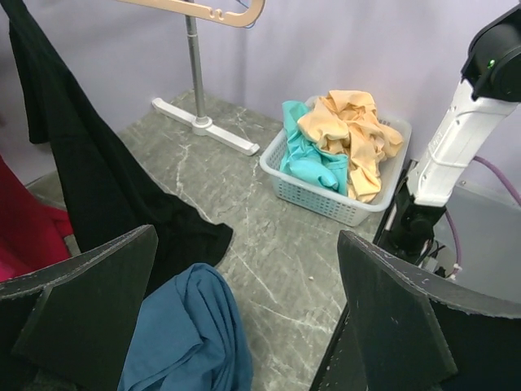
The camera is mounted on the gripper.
How far away along the pointing direction is the blue fabric at (189,345) from the gripper fingertips?
[A] 0.014 m [B] 0.058 m [C] 0.028 m
A
How far must I translate sideways so my jaws align with the blue fabric at (189,345)?
[A] right by 0.071 m [B] left by 0.071 m
B
